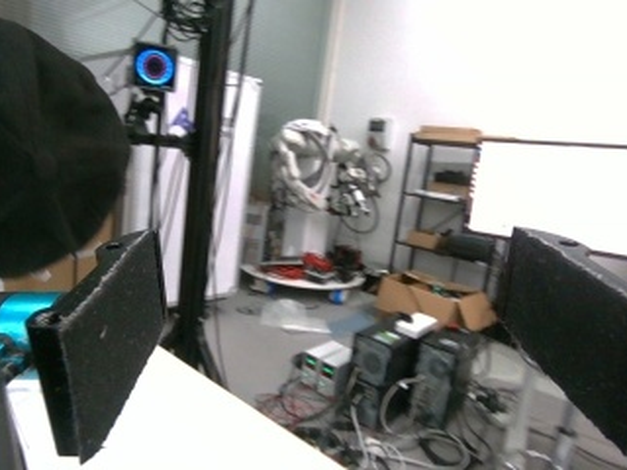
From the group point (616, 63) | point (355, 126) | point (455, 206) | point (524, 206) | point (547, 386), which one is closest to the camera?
point (524, 206)

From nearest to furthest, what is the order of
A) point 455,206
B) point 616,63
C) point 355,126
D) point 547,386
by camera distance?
point 547,386 → point 616,63 → point 455,206 → point 355,126

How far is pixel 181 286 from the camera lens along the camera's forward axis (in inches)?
60.27

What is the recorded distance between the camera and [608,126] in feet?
8.677

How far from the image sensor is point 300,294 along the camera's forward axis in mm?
3126

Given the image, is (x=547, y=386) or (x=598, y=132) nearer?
(x=547, y=386)

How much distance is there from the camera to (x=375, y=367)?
5.336 feet

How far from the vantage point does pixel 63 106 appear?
1.143 feet

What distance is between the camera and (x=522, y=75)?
2.945 meters

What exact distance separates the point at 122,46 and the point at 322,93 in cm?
190.7

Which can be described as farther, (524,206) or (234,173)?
(234,173)

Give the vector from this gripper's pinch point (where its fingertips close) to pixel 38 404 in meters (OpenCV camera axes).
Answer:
(-0.360, 0.212, 0.414)

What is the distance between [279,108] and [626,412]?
3689 mm

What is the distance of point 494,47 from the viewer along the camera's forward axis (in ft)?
10.026

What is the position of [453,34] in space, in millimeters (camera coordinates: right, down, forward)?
(1040, -1501, 3232)

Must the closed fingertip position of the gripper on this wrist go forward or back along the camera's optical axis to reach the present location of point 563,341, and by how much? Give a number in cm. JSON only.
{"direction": "back", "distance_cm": 2.6}

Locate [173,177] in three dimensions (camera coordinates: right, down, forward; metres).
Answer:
(-0.567, -0.233, 1.682)

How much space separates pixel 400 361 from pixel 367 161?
209.4 cm

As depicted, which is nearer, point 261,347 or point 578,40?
point 261,347

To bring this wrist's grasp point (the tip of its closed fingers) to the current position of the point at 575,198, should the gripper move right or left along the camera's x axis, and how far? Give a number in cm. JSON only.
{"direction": "right", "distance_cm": 87.2}

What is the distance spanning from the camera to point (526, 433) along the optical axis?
164.7 cm

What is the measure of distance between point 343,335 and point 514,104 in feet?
6.433

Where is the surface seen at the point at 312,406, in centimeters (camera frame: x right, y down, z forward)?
(-0.7, 72.0, 178.2)

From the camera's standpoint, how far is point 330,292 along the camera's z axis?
3.128 meters

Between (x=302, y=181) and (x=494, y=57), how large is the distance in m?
1.599

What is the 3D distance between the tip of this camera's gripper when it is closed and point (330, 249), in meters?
3.576

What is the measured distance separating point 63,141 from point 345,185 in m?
2.909
